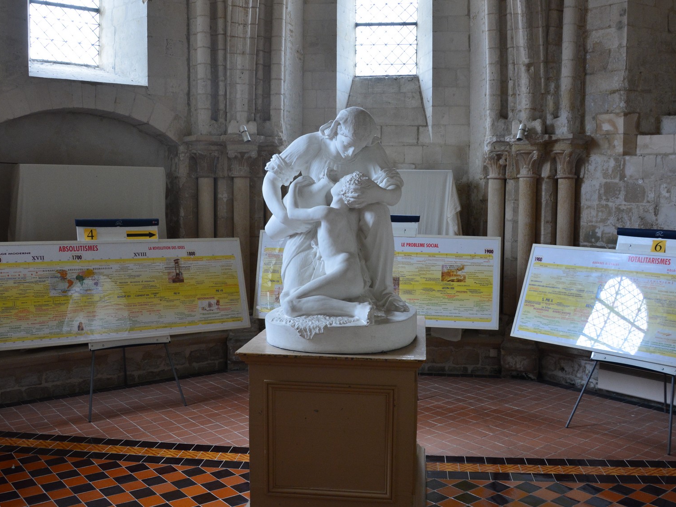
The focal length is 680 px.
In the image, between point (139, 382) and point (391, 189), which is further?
point (139, 382)

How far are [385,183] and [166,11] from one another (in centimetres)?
389

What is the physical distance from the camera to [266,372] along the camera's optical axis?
2925 millimetres

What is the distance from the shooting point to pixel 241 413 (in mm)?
4960

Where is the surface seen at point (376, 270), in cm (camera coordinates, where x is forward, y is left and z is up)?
(333, -19, -8)

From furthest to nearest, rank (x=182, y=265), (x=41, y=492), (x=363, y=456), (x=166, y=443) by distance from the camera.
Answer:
(x=182, y=265)
(x=166, y=443)
(x=41, y=492)
(x=363, y=456)

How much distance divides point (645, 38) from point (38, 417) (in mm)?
5670

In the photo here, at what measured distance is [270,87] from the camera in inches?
253

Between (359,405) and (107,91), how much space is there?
4.25m

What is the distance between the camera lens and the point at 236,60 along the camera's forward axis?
6240 millimetres

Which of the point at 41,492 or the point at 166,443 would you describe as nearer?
the point at 41,492

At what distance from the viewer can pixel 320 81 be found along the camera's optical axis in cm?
694

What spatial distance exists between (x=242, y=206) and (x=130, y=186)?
101 cm

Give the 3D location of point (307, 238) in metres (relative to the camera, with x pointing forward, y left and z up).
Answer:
(3.34, 0.15, 0.07)

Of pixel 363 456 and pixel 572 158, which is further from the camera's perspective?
pixel 572 158

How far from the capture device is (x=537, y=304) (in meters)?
5.21

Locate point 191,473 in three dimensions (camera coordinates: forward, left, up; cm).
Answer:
(387, 84, -125)

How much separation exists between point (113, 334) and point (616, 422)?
12.2ft

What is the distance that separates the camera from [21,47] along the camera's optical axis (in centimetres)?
564

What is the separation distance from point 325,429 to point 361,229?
98cm

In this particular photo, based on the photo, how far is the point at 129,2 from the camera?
20.5 feet

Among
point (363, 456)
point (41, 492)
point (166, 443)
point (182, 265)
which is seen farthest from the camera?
point (182, 265)

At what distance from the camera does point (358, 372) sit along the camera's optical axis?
9.50ft
